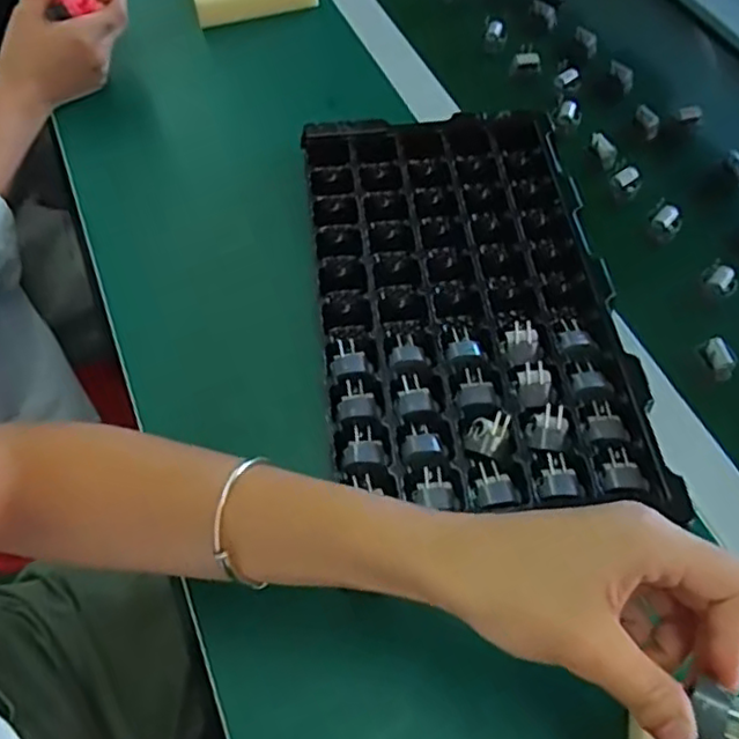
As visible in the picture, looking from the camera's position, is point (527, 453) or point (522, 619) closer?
point (522, 619)

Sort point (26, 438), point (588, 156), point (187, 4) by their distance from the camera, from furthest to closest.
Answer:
point (187, 4) → point (588, 156) → point (26, 438)

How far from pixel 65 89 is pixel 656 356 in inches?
21.42

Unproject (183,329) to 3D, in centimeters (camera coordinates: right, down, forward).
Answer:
(-20.2, -4.4, 78.0)

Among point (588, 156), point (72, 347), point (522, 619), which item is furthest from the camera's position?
point (72, 347)

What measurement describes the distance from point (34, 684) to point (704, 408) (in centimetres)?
49.1

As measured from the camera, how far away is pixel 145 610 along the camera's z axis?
21.46 inches

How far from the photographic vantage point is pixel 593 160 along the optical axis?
1.977 feet

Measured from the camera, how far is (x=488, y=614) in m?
0.280

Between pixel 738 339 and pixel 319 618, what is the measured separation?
1.144ft

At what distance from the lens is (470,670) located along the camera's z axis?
0.386 meters

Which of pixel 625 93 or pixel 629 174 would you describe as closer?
pixel 629 174

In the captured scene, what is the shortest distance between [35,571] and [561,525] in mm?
465

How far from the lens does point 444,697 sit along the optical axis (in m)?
0.381

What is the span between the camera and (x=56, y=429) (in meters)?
0.361

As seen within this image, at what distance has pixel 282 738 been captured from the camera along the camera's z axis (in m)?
0.375

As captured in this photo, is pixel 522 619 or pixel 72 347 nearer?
pixel 522 619

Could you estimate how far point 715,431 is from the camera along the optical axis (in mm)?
489

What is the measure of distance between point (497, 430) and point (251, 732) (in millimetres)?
215

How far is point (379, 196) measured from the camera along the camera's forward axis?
0.565 meters

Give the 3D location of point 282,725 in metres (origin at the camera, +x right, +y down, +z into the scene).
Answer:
(-0.045, 0.187, 0.377)

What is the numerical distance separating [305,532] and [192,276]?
19.15 inches

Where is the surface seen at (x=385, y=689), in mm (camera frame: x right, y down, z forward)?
(9, 171, 385)
